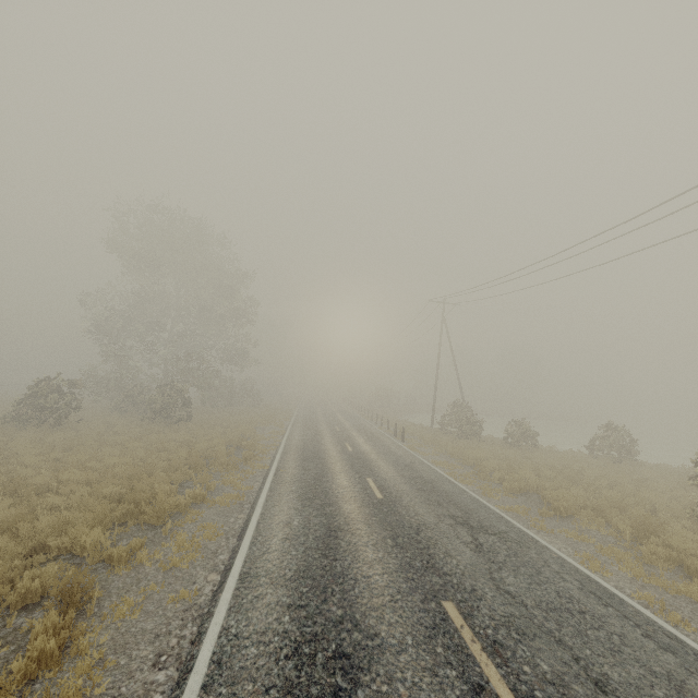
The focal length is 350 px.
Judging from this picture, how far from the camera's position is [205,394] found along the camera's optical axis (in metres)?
30.3

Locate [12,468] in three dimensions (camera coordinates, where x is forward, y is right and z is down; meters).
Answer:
(12.05, -11.61, 4.12)

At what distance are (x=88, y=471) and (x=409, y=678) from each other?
11295mm

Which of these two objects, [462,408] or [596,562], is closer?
[596,562]

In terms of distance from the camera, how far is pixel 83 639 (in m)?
4.66

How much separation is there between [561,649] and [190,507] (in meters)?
8.98

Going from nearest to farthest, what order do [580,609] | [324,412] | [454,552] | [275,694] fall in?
[275,694] < [580,609] < [454,552] < [324,412]

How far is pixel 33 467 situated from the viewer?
40.3 ft

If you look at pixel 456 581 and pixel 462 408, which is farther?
pixel 462 408

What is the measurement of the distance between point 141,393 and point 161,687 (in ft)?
90.2

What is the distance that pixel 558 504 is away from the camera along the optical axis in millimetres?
11398

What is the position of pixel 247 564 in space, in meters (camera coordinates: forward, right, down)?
(6.79, -1.98, 4.19)

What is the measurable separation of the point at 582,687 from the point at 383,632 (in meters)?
2.49

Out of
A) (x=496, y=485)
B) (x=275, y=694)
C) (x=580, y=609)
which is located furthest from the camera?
(x=496, y=485)

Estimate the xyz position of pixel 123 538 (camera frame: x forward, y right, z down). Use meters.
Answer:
(7.86, -5.07, 4.26)

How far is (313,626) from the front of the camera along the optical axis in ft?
16.7

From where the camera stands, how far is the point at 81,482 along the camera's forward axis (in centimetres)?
1077

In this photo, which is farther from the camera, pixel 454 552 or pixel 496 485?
pixel 496 485
